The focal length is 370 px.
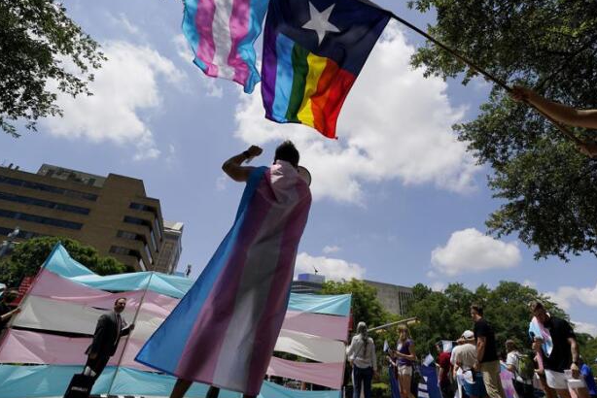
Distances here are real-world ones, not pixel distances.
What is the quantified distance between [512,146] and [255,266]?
13222mm

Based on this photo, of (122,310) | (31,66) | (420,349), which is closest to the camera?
(122,310)

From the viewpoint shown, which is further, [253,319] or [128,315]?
[128,315]

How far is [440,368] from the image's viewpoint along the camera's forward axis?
10.4 meters

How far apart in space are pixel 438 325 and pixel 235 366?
48.5 m

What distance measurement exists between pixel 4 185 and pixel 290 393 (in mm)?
79075

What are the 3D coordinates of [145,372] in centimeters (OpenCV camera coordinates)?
(-294, 337, 781)

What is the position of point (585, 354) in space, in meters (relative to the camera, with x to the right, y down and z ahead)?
(47.74, 25.78, 59.61)

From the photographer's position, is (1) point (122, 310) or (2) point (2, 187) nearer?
(1) point (122, 310)

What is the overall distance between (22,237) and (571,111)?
80554mm

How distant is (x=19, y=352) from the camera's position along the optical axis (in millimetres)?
7168

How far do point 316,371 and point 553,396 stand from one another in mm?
4732

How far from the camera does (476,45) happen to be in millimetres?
9576

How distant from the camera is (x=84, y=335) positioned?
25.3ft

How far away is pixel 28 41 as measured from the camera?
10941 mm

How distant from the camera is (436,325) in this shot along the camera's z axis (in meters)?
45.2

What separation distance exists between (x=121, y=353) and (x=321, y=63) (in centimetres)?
673

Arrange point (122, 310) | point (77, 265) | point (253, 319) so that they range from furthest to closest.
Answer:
point (77, 265) → point (122, 310) → point (253, 319)

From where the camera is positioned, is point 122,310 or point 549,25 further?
point 549,25

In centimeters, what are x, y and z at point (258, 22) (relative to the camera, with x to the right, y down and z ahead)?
(-46, -207, 434)

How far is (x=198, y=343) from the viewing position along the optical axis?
2.35m

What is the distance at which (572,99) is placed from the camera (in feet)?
35.0

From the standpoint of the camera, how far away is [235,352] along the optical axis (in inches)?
92.7
